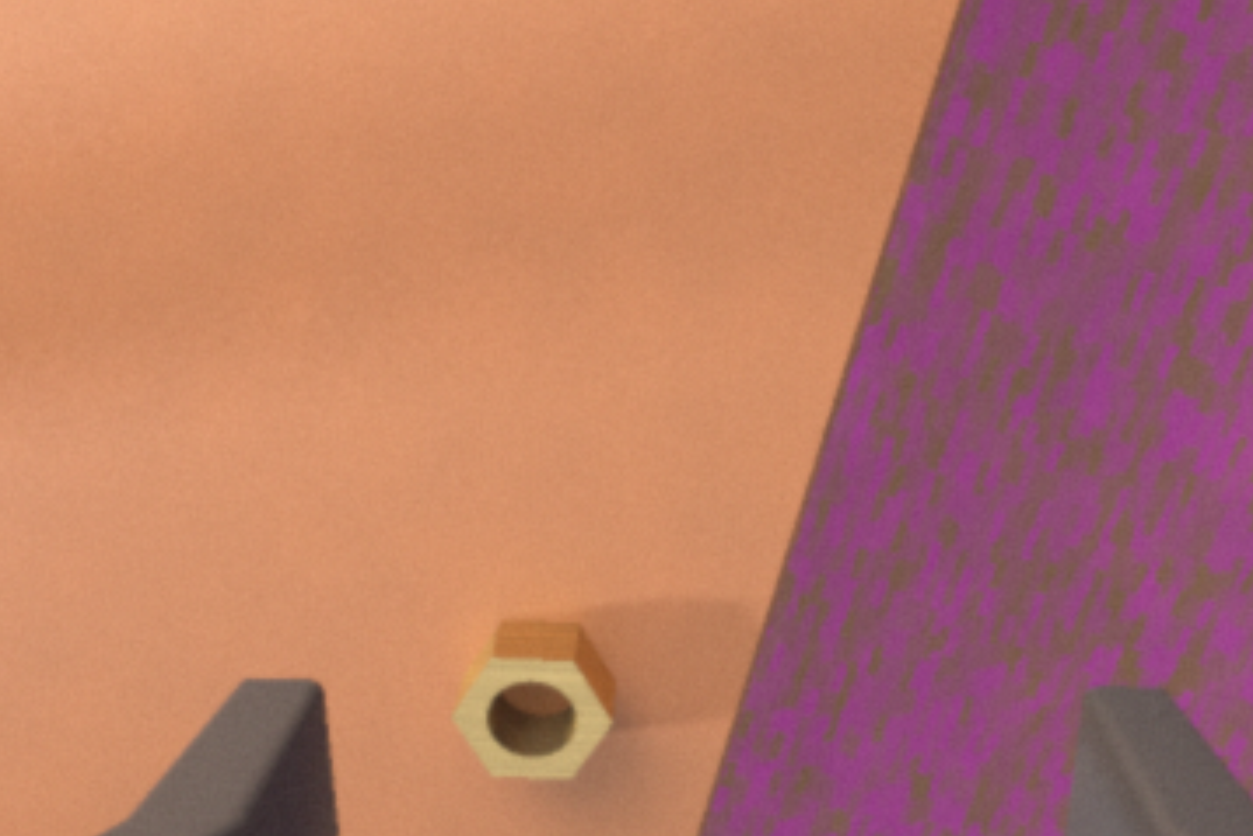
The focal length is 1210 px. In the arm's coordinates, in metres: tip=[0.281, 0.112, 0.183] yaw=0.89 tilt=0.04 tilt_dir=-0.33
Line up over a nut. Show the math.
Nut: at (537, 732)
Going straight down, the gripper lands at: (699, 383)
Offset right in the image ~ -0.039 m
Offset up in the image ~ -0.087 m
Image right, in the arm's axes = (cos(yaw), sin(yaw)) = (cos(0.89), sin(0.89)) = (0.629, 0.777)
Image up, in the arm's axes = (-sin(yaw), cos(yaw)) = (-0.777, 0.629)
Move = offset right * image right + offset up * image up = -0.039 * (0.629, 0.777) + (-0.087) * (-0.777, 0.629) = (0.043, -0.085) m
Goal = tip + move = (0.281, 0.112) + (0.043, -0.085) = (0.324, 0.027) m
Distance to move = sqrt(0.043**2 + (-0.085)**2) = 0.095 m
Lined up to begin with (within 0.02 m)? 0.095 >= 0.02, so no
